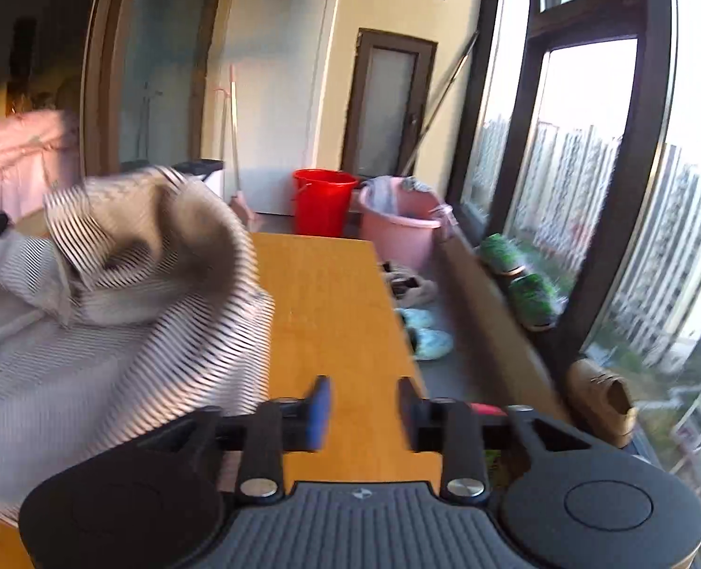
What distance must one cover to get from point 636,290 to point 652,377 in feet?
0.628

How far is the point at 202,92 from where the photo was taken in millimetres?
1639

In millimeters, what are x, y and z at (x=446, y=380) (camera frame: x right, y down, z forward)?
(273, 273, 943)

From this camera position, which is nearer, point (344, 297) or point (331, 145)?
point (344, 297)

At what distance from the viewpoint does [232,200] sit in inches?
68.92

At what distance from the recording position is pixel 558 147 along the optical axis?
92.1cm

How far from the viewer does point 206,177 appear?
1.443 meters

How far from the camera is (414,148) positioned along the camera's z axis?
1809 mm

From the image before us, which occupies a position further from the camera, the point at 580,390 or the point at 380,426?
the point at 580,390

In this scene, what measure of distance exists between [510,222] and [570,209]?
1.302 ft

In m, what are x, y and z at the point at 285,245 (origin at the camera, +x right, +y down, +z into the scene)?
(-0.078, -0.047, 0.412)

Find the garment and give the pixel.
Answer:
(137, 285)

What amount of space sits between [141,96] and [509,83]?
1.872 m

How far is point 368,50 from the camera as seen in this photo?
1.589 meters

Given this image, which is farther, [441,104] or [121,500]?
[441,104]

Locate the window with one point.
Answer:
(584, 172)

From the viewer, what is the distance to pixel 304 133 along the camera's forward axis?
1796 mm

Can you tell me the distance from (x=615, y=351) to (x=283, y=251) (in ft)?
2.428

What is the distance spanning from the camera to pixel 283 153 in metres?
1.843
